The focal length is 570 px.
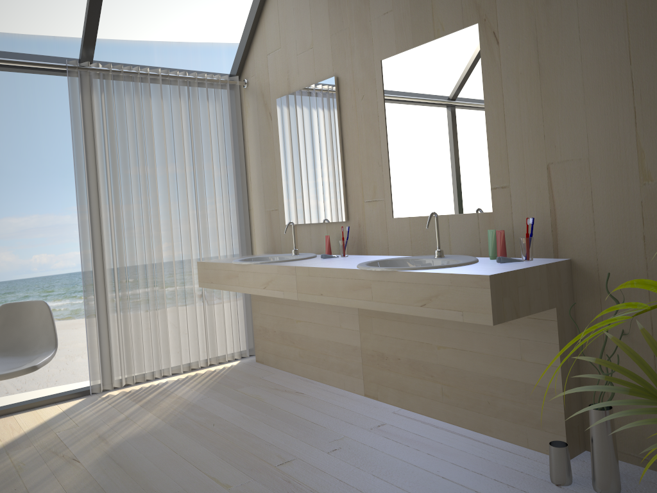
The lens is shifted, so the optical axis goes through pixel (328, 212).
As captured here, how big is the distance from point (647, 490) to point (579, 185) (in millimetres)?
1108

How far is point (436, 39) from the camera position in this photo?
279 cm

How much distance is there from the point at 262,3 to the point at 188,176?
1320 mm

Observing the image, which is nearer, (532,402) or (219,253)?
(532,402)

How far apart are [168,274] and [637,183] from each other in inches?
114

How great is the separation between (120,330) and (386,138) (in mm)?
2104

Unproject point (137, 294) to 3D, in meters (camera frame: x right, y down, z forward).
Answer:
(-1.24, 0.53, 3.69)

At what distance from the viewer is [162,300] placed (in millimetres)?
3810

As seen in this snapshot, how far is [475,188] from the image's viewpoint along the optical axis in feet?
8.70

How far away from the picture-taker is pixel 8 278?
1227 centimetres

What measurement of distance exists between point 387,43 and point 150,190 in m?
1.86

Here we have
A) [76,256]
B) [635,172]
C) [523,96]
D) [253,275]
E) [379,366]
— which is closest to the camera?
[635,172]

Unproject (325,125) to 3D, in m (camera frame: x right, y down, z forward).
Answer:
(-0.02, -0.53, 3.49)

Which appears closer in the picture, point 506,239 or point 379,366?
point 506,239

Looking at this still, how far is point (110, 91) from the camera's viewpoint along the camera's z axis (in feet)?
12.0

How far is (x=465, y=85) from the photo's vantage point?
8.74 feet

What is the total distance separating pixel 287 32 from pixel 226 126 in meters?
0.84

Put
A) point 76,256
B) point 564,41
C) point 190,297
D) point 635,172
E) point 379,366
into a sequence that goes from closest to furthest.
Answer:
point 635,172
point 564,41
point 379,366
point 190,297
point 76,256

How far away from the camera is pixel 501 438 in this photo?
2448 millimetres

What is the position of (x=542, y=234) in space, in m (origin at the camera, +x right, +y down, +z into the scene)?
(0.90, 0.09, 2.39)

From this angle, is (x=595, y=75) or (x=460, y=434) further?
(x=460, y=434)

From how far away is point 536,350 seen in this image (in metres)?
2.29

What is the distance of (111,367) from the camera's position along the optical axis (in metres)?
3.57
